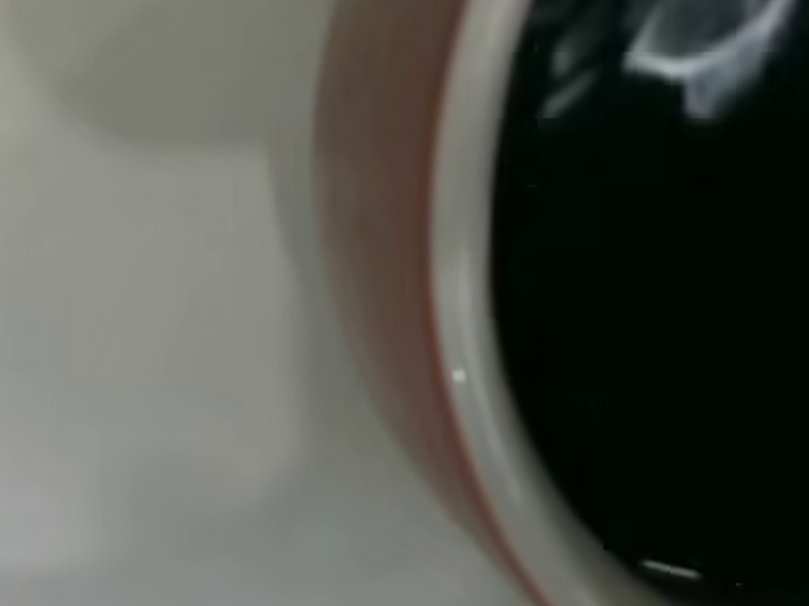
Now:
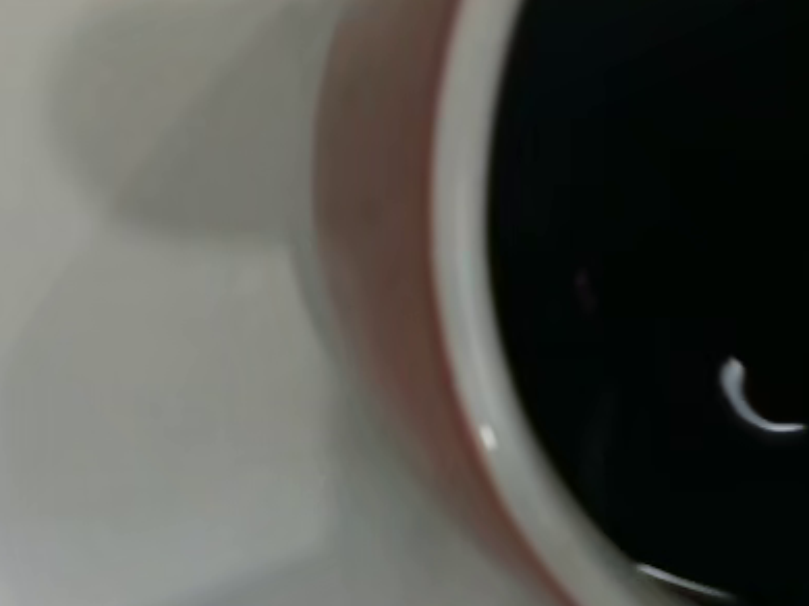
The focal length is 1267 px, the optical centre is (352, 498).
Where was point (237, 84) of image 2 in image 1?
out of view
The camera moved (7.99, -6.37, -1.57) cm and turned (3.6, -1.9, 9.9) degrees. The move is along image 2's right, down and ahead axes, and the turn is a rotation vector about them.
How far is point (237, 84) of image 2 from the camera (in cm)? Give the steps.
Same point in image 1: out of view, so can't triangulate
Estimated depth ≈ 17.3 cm
